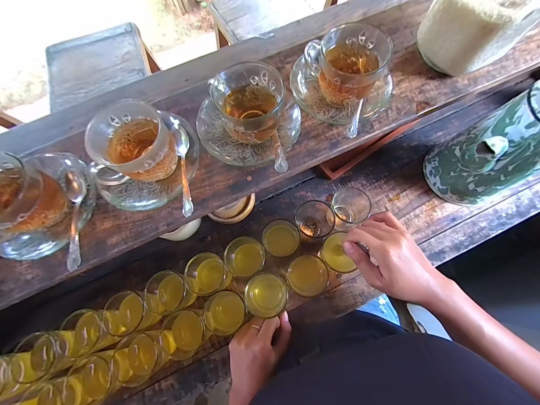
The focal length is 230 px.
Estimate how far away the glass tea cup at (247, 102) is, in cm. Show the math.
Edge pixels: (248, 61), (248, 143)
Actual size ≈ 10.3 cm
Apparent size = 143 - 61 = 82 px
Depth = focal length × actual size / apparent size = 230 × 10.3 / 82 = 28.9 cm
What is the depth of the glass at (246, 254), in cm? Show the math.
Edge pixels: (243, 236), (243, 278)
Actual size ≈ 6.9 cm
Apparent size = 278 - 236 = 42 px
Depth = focal length × actual size / apparent size = 230 × 6.9 / 42 = 37.8 cm
